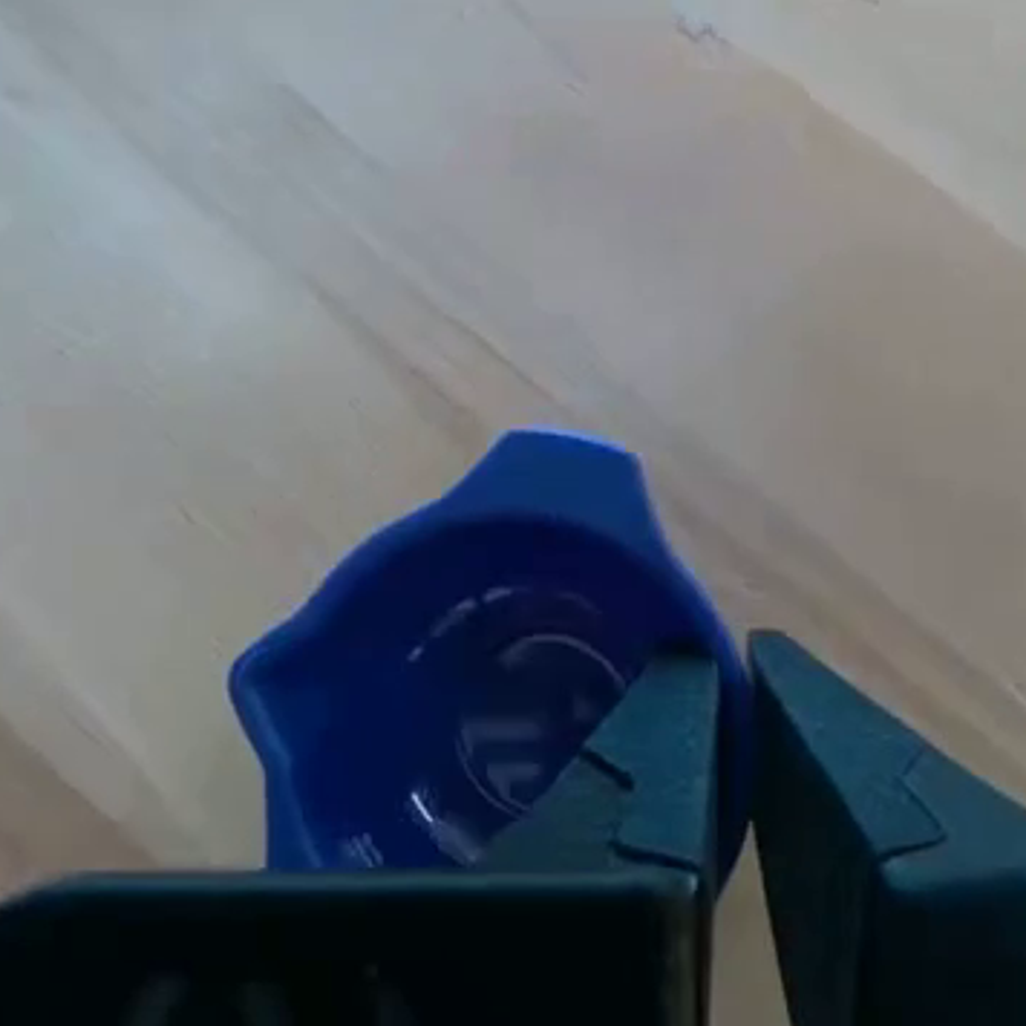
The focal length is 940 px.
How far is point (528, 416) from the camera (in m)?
0.131
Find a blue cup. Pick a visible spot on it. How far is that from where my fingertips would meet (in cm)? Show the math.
Where the fingertips would meet: at (731, 673), depth: about 10.9 cm
Blue cup: at (425, 696), depth: about 11.8 cm
Ahead = object depth - fingertip depth = 11.8 - 10.9 = 0.9 cm
Right of the fingertips: about -3.8 cm
Down from the fingertips: about 0.5 cm
Distance = sqrt(ahead^2 + right^2 + down^2) = sqrt(0.9^2 + (-3.8)^2 + 0.5^2) = 3.9 cm
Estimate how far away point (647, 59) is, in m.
0.138
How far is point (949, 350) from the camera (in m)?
0.123
